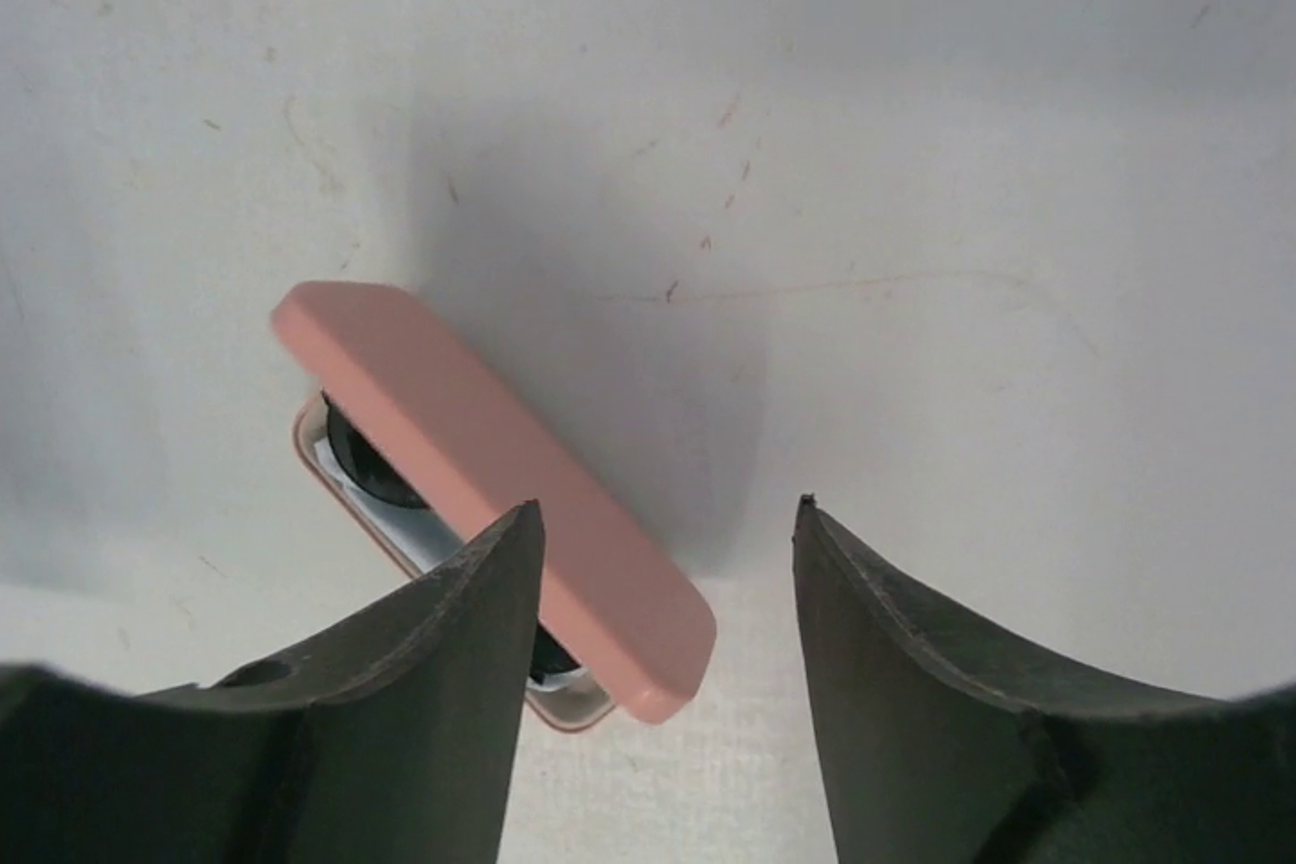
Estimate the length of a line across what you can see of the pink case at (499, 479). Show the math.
Real size ≈ 15.9 cm
Opposite edges: (315, 283), (697, 688)
Apparent size = √((697 − 315)² + (688 − 283)²) = 557 px
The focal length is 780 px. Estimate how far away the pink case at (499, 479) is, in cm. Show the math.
Depth = focal length × real size / apparent size = 780 × 15.9 / 557 = 22.3 cm
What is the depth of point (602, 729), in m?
0.307
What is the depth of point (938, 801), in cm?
7.1
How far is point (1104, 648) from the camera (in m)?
0.256
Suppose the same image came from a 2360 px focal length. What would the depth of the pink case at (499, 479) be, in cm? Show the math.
Depth = focal length × real size / apparent size = 2360 × 15.9 / 557 = 67.4 cm
